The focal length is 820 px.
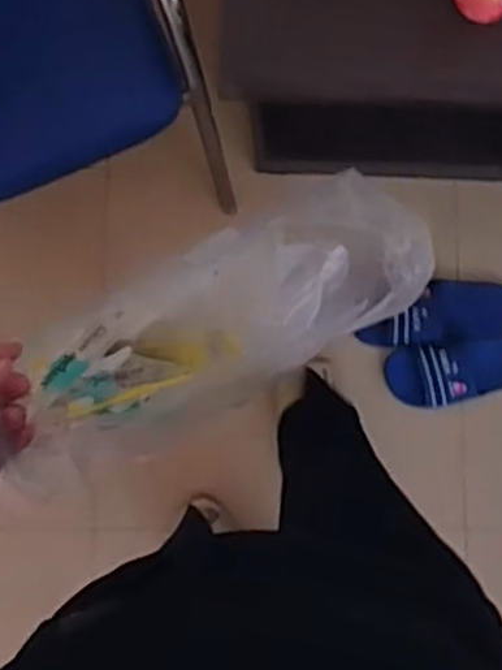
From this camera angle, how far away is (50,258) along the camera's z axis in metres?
1.353

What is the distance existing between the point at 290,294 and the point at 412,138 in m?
0.506

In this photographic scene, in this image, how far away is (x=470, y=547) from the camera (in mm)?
1309

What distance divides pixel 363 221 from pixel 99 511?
2.515 ft

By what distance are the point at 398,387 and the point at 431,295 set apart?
0.158 metres

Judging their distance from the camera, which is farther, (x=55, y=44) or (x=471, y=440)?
(x=471, y=440)

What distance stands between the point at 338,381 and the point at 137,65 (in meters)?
0.593

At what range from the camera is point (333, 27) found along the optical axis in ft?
2.900

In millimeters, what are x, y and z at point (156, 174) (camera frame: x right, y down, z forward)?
(-156, -265, 1340)

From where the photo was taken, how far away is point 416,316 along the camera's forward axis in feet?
4.200

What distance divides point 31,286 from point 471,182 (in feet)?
2.414

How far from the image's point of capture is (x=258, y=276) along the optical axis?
0.827m

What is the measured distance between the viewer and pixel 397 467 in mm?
1341

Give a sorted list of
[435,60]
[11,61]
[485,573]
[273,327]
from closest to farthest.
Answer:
[273,327] → [435,60] → [11,61] → [485,573]

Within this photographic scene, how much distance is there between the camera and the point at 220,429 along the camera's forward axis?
4.417ft

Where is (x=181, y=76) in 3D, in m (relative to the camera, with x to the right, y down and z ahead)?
(-0.083, -0.309, 0.954)

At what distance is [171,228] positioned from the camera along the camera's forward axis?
1.392m

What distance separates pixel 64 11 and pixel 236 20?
0.246 m

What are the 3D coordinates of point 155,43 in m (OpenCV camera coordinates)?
(-0.117, -0.354, 0.970)

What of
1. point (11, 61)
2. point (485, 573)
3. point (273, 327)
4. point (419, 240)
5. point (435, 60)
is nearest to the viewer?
point (419, 240)

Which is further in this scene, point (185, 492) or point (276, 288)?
point (185, 492)

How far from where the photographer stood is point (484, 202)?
1303 mm

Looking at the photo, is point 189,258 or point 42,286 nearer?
point 189,258
